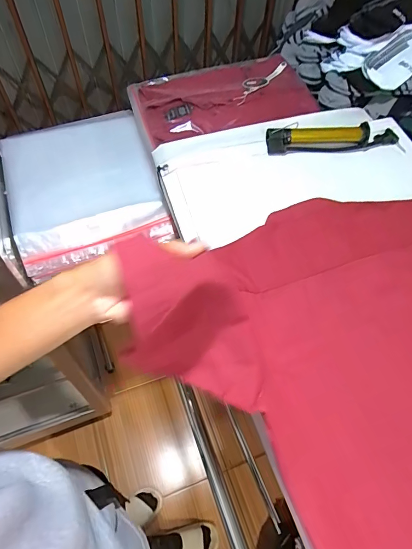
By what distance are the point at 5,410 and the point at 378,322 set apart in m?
1.18

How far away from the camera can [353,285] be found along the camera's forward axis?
1.821 feet

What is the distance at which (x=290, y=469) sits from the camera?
19.68 inches

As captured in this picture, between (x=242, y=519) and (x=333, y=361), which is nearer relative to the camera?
(x=333, y=361)

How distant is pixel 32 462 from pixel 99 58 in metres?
1.47

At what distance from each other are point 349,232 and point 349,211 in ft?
0.14

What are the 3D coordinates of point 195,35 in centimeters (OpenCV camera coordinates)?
(-4.4, -98.4, 154.8)

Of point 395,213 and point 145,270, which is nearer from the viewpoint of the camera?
point 145,270

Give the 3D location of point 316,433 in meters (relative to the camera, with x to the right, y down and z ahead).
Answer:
(0.149, 0.214, 0.506)

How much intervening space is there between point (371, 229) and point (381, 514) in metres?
0.40

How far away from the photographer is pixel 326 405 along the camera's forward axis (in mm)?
510

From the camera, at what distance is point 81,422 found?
1.28 metres

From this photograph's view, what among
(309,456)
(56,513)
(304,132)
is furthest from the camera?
(304,132)

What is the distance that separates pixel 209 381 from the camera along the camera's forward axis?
0.38 m

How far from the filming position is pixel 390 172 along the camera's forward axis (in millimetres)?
706

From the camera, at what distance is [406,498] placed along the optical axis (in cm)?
46.5

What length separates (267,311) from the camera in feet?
1.71

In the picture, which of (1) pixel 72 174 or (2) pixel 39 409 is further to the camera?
(2) pixel 39 409

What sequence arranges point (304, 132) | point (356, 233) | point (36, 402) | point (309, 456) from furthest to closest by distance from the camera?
point (36, 402)
point (304, 132)
point (356, 233)
point (309, 456)

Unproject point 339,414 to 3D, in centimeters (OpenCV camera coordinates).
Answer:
(18.0, 18.9, 50.8)

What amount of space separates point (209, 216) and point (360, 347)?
0.37 metres

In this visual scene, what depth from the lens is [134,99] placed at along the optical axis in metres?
0.83
